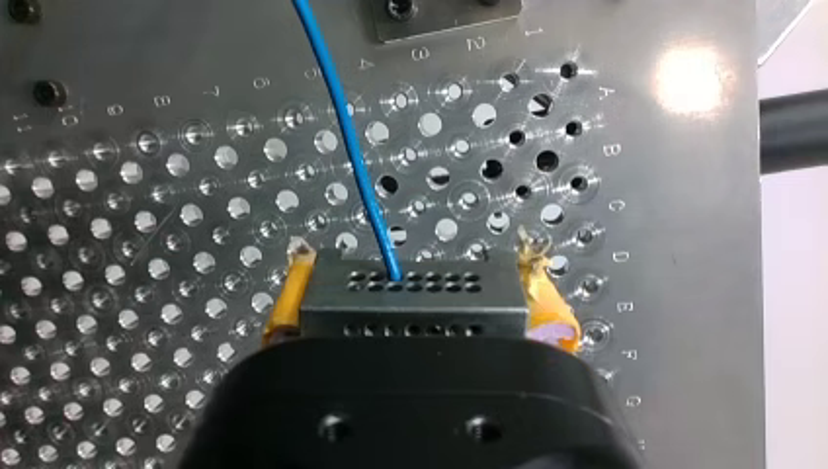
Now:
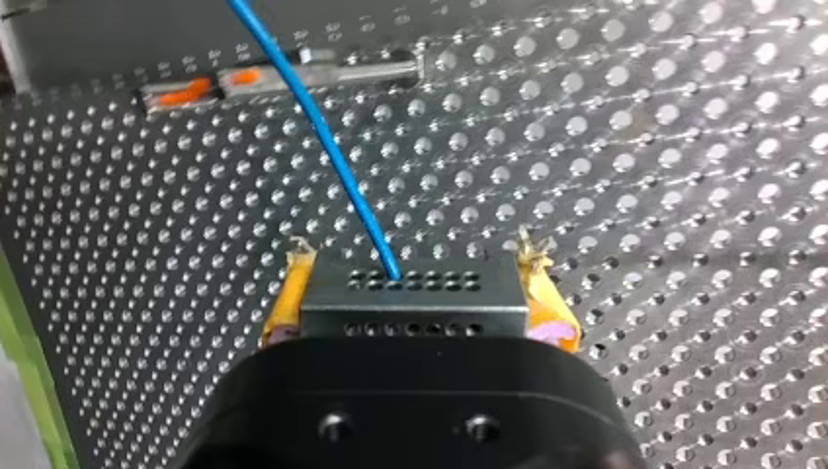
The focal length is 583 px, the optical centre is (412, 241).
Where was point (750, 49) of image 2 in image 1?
[84, 224]
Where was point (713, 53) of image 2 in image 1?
[53, 227]
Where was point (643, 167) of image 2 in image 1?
[24, 338]
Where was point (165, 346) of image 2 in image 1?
out of view
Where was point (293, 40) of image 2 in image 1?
out of view
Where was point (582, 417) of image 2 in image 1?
on the gripper
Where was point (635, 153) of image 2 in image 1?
[14, 324]
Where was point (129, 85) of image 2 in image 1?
out of view
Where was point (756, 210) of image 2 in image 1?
[135, 378]
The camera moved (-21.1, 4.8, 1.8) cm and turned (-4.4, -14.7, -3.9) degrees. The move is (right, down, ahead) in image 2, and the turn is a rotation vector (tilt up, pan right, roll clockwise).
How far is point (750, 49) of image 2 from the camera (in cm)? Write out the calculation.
Same point in image 1: (84, 224)
Lens distortion: small
Corrected for the turn = (84, 224) rotated by (4.4, 14.7, 3.9) degrees = (261, 167)
Disparity in x = 261 - 750 = -489 px
Pixels from centre = 261 - 412 = -151 px
Depth = (focal length * move right - pixels from centre * move ahead) / disparity = (583 * (-21.1) - (-151) * 1.8) / (-489) = (-12301.3 - (-271.8)) / (-489) = -12029.5 / (-489) = 24.6 cm
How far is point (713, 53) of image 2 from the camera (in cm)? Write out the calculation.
Same point in image 1: (53, 227)
Lens distortion: small
Corrected for the turn = (53, 227) rotated by (4.4, 14.7, 3.9) degrees = (236, 169)
Disparity in x = 236 - 713 = -477 px
Pixels from centre = 236 - 412 = -176 px
Depth = (focal length * move right - pixels from centre * move ahead) / disparity = (583 * (-21.1) - (-176) * 1.8) / (-477) = (-12301.3 - (-316.8)) / (-477) = -11984.5 / (-477) = 25.1 cm
